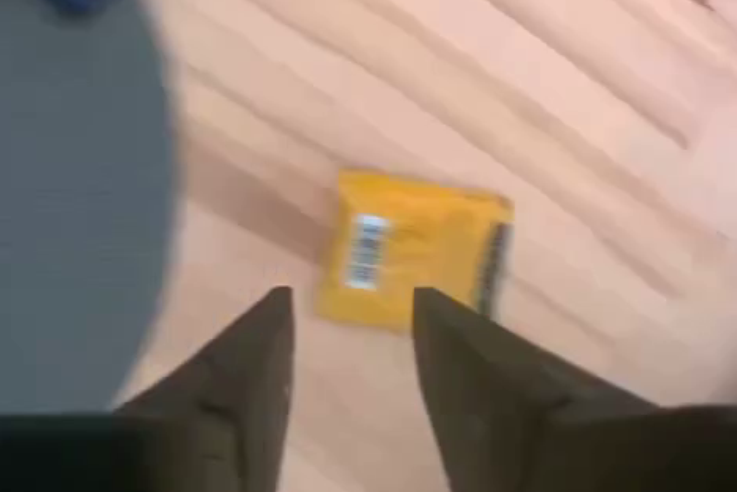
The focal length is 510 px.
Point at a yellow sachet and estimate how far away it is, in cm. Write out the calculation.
Position in the image: (414, 257)
Edge pixels: (331, 242), (499, 271)
Apparent size = √((499 − 331)² + (271 − 242)²) = 170 px
Physical size ≈ 7.2 cm
Depth = focal length × physical size ÷ apparent size = 510 × 7.2 ÷ 170 = 21.6 cm
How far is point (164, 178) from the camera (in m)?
0.217
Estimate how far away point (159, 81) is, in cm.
21.4
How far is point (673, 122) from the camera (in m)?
0.213
